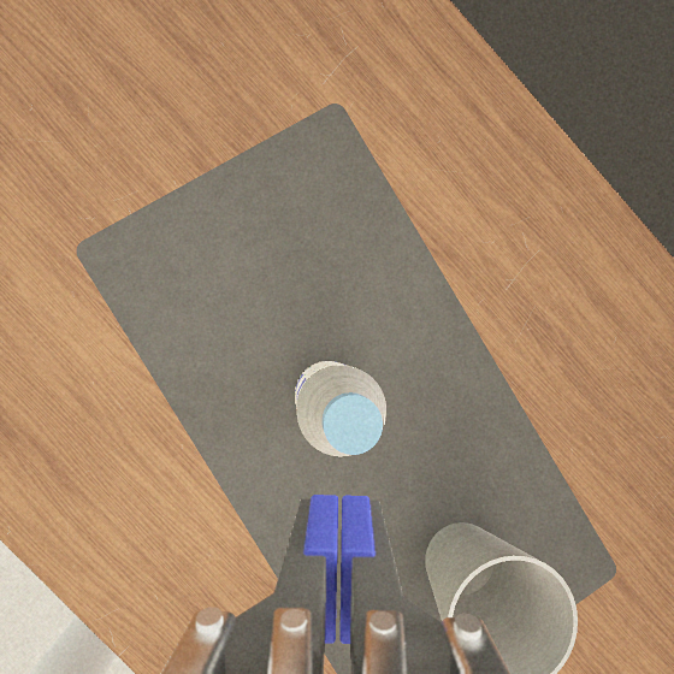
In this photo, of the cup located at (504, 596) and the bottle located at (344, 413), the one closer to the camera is the bottle.
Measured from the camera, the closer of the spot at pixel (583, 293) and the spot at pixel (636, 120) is the spot at pixel (583, 293).
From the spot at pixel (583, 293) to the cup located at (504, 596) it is 10.7in.
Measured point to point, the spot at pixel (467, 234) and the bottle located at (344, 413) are 9.9in apart.
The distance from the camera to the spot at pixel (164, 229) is 15.3in.
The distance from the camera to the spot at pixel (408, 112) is 16.2in.
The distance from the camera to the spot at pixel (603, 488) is 16.6in.
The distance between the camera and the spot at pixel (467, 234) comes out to 16.3in.
